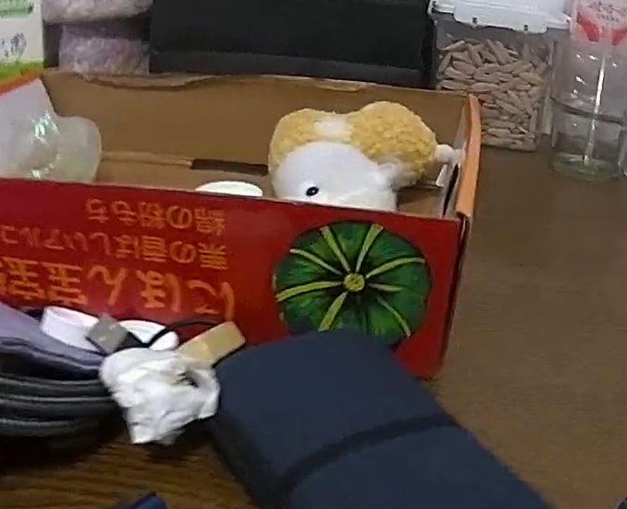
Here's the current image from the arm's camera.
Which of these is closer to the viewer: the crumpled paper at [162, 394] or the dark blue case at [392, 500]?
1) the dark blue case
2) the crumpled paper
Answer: 1
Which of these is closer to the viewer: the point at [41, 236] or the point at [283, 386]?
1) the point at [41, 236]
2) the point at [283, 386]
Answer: 2
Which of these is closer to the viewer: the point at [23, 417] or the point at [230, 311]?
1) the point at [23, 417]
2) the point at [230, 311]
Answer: 1
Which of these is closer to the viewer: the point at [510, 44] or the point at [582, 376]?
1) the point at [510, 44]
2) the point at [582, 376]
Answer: 2
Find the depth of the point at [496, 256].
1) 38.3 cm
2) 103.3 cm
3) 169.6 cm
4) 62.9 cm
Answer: 1
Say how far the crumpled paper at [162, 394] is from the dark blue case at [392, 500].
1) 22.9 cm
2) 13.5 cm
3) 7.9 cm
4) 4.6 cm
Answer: 3
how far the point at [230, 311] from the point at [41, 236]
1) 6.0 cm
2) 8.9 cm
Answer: 2
